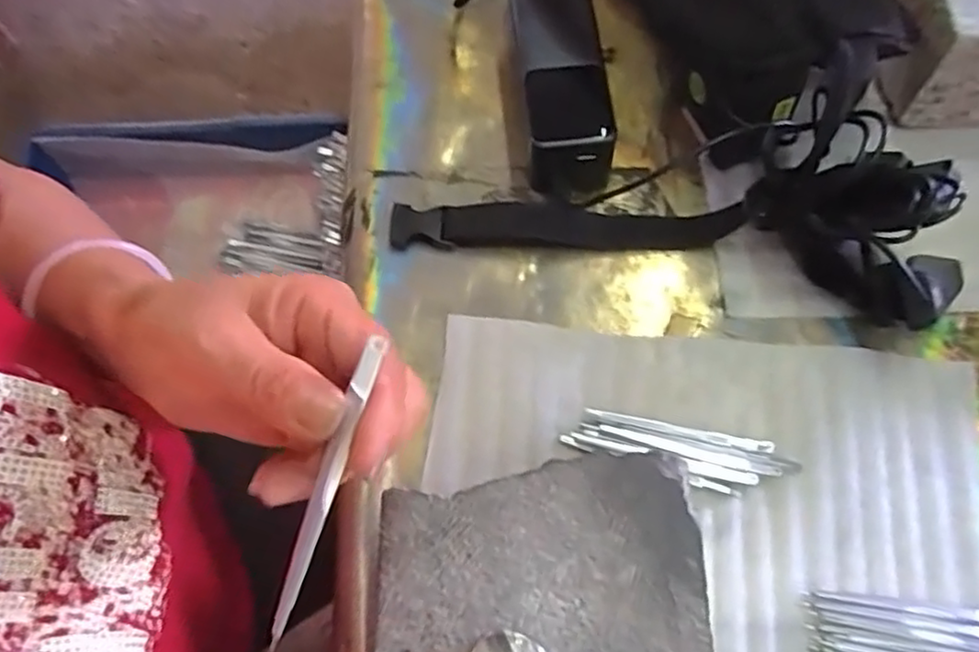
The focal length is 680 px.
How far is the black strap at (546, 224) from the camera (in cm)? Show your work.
Edges: (389, 224), (742, 226)
Actual span: about 22.2 cm
Apparent span = sqrt((742 - 389)^2 + (226 - 224)^2) = 353 px
Depth = focal length * actual span / apparent span = 680 * 22.2 / 353 = 42.8 cm
